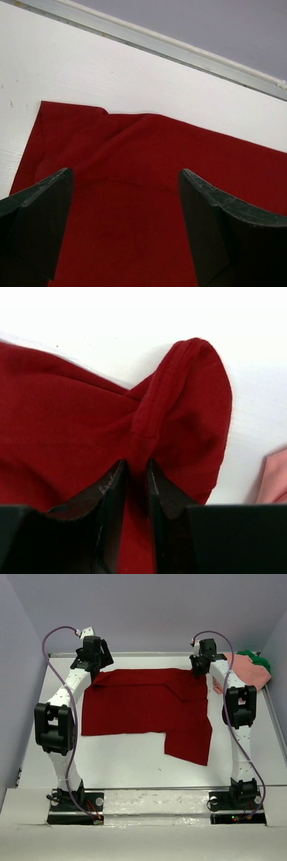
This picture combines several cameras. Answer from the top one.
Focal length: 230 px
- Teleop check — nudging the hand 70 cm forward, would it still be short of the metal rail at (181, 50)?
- no
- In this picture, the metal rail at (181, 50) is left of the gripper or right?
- right
